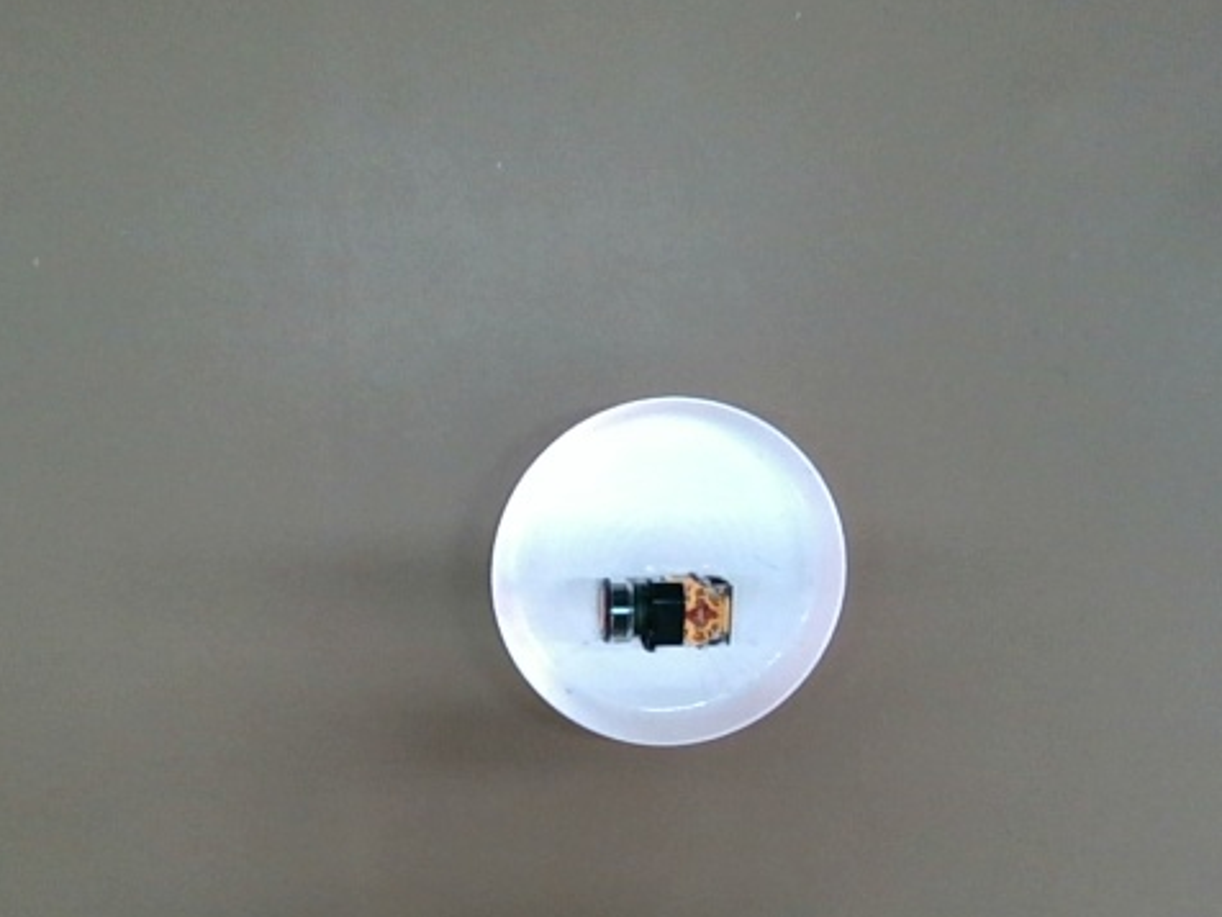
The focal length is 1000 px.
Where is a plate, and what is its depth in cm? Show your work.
Location: (663, 489)
Opposite edges: (542, 697), (795, 444)
Span in the image = √((795 - 542)² + (697 - 444)²) = 358 px
Actual span ≈ 18.6 cm
Distance from the camera = focal length · actual span / span in the image = 1000 · 18.6 / 358 = 52.0 cm
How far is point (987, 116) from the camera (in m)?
0.487
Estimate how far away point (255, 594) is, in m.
0.542
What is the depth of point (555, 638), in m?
0.542
